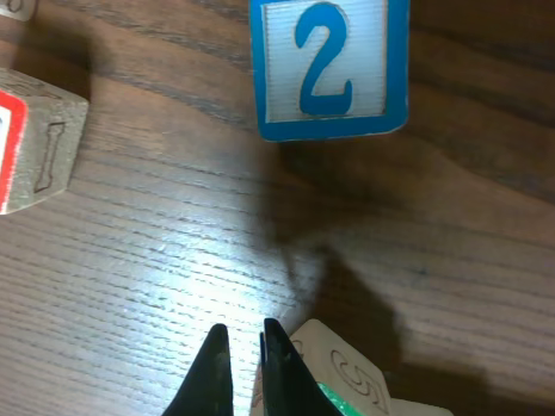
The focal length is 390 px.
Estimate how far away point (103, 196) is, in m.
0.123
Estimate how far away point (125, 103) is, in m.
0.114
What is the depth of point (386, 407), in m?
0.107
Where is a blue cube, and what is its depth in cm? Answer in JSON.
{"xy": [330, 45], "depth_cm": 7.3}
